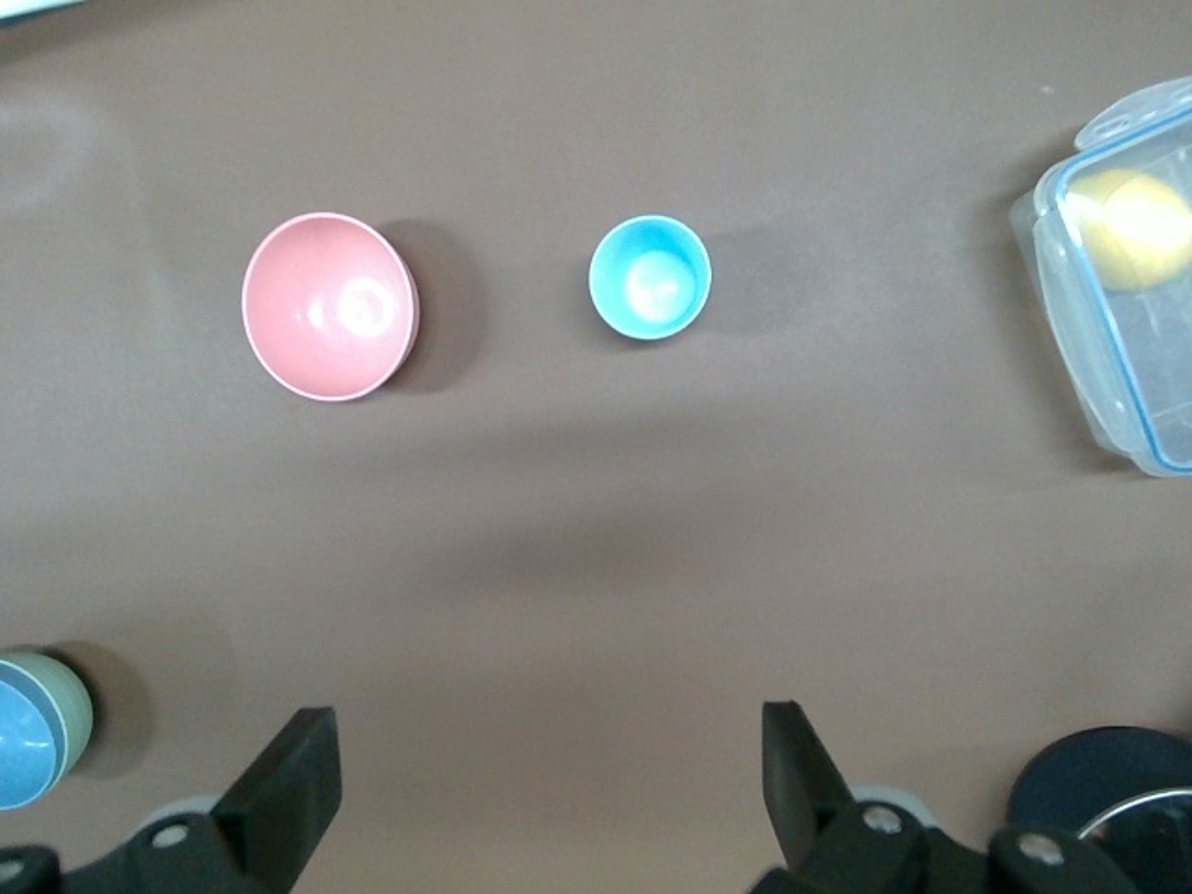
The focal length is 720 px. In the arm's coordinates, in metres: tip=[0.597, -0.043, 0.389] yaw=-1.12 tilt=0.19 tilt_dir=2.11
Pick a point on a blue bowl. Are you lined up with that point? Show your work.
Blue bowl: at (652, 265)
Where the gripper would land: (680, 460)
Error right in the picture ≈ -0.019 m
Error up in the picture ≈ 0.144 m
Picture right, in the arm's axes = (cos(yaw), sin(yaw)) = (cos(-1.12), sin(-1.12)) = (0.436, -0.900)
Picture up, in the arm's axes = (-sin(yaw), cos(yaw)) = (0.900, 0.436)
Move = error right * picture right + error up * picture up = -0.019 * (0.436, -0.900) + 0.144 * (0.900, 0.436) = (0.121, 0.080) m
New position = tip + move = (0.597, -0.043) + (0.121, 0.080) = (0.718, 0.037) m
Distance to move = sqrt(0.121^2 + 0.080^2) = 0.145 m
Lined up (within 0.02 m)? 0.145 >= 0.02, so no
